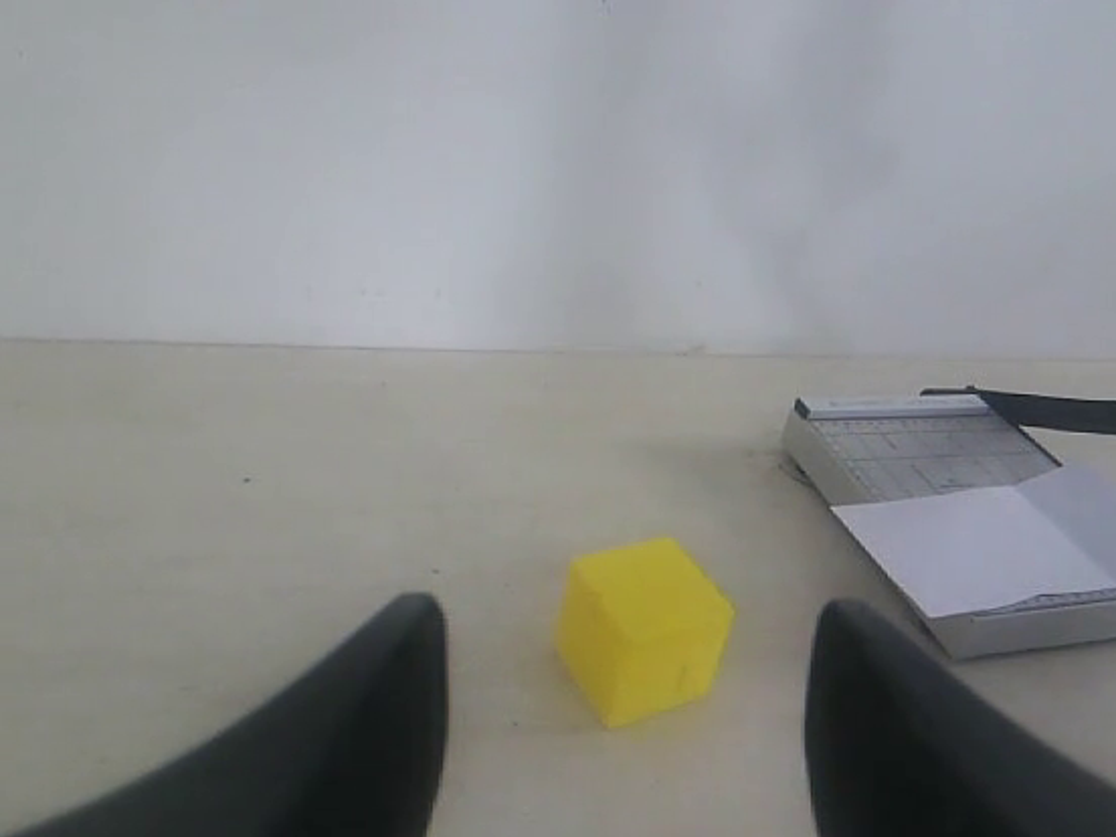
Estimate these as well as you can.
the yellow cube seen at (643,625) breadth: 8.8 centimeters
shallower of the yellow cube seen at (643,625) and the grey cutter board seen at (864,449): the yellow cube
